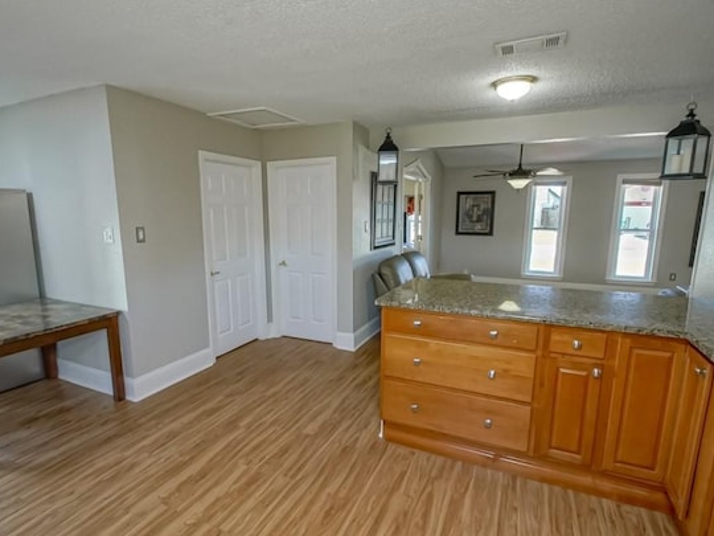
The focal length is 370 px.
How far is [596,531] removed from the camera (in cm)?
180

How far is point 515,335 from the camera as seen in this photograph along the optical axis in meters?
2.09

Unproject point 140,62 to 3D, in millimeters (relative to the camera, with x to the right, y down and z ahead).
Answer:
(-1305, -1236, 2221)

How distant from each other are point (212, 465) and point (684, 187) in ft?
24.7

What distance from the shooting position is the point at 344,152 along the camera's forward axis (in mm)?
3802

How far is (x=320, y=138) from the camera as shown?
3.88m

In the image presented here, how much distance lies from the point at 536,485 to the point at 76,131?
3.92 metres

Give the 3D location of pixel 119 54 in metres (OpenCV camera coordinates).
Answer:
(-1.36, -1.22, 2.11)

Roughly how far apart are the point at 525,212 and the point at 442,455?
5735 millimetres

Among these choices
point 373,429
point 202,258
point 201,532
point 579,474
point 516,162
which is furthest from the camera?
point 516,162

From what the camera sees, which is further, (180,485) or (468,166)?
(468,166)

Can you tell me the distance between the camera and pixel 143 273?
9.59 feet

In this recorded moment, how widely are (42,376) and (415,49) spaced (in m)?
4.04

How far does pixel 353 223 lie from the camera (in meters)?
3.91

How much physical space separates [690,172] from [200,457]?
11.7ft

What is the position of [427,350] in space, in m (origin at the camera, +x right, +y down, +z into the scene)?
(0.43, 0.50, 2.30)

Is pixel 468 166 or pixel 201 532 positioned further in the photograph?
pixel 468 166

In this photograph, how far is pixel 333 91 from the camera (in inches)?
111

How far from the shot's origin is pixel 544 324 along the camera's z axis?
2027 mm

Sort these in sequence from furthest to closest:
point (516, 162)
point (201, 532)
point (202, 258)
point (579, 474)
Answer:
point (516, 162)
point (202, 258)
point (579, 474)
point (201, 532)

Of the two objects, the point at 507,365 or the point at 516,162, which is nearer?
the point at 507,365

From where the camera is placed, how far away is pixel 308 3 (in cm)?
160

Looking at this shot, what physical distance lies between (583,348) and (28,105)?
4.40 metres
